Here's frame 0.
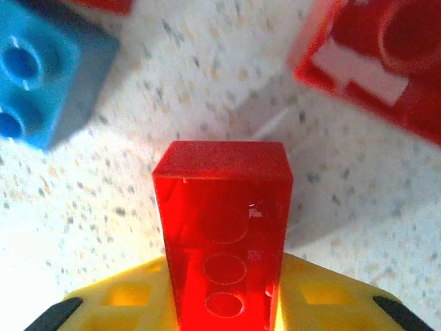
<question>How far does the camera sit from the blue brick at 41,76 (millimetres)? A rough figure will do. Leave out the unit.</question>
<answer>56</answer>
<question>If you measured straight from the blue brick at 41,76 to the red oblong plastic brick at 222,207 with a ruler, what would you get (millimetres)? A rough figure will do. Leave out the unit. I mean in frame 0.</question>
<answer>49</answer>
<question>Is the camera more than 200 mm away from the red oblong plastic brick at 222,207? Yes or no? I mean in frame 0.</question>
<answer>no</answer>
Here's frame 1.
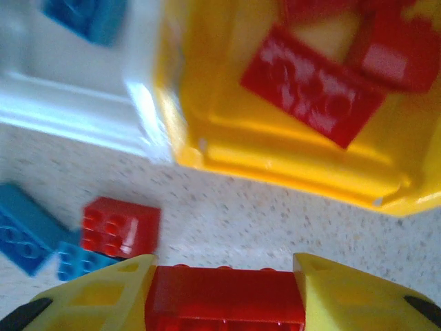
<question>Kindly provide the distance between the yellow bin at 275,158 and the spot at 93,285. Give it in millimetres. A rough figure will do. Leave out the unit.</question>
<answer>86</answer>
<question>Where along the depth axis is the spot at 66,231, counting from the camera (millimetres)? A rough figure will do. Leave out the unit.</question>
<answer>203</answer>
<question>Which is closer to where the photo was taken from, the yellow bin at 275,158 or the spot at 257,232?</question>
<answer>yellow bin at 275,158</answer>
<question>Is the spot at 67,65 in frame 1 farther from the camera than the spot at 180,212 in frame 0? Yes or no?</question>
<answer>yes</answer>
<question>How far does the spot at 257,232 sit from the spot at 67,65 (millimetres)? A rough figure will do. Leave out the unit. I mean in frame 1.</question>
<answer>163</answer>
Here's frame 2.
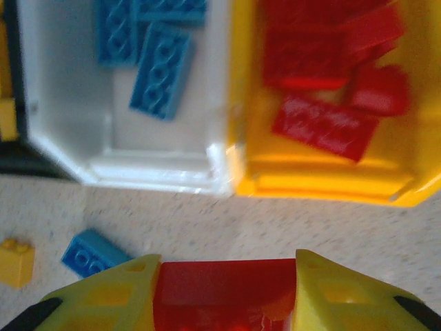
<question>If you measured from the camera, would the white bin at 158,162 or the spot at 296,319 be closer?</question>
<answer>spot at 296,319</answer>
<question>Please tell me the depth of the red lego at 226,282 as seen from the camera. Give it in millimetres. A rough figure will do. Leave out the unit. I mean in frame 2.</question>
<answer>78</answer>
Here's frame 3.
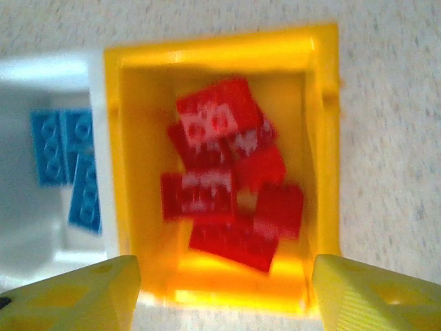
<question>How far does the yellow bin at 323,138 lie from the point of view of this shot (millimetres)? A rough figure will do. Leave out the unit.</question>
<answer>132</answer>
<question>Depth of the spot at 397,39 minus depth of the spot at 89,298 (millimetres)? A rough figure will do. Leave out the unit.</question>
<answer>120</answer>
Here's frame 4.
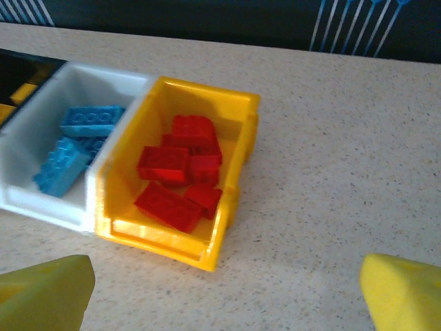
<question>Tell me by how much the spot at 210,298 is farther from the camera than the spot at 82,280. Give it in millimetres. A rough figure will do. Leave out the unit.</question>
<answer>165</answer>
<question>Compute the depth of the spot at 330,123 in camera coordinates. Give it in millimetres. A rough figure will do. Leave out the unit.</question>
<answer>370</answer>
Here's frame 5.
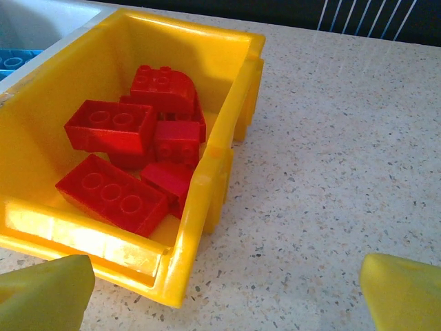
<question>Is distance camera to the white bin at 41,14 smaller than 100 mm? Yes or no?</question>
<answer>no</answer>
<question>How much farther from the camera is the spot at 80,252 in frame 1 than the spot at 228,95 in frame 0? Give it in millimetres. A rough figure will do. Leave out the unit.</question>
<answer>106</answer>
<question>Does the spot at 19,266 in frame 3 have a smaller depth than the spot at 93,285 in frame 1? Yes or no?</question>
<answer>no</answer>
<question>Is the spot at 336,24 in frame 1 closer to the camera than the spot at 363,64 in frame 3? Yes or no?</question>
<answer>yes</answer>
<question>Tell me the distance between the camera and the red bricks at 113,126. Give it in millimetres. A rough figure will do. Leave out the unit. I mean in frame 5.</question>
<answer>175</answer>
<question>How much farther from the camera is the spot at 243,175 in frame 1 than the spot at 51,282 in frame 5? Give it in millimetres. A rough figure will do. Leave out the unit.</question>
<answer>64</answer>
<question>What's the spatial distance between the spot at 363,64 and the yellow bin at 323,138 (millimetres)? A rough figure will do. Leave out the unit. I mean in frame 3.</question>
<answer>96</answer>
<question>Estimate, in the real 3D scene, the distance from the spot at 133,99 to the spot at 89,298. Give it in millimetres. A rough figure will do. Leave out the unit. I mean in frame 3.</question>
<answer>122</answer>
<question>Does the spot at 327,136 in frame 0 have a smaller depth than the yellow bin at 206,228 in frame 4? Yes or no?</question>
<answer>yes</answer>
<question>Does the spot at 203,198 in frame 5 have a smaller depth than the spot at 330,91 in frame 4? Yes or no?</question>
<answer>yes</answer>
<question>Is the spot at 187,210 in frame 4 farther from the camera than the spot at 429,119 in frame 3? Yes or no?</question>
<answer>yes</answer>
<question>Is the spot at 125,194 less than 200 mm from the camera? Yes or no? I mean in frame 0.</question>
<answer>yes</answer>
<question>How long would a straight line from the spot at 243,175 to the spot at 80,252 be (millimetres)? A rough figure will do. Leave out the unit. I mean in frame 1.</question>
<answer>129</answer>
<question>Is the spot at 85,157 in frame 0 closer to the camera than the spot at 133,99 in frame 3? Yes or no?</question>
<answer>yes</answer>
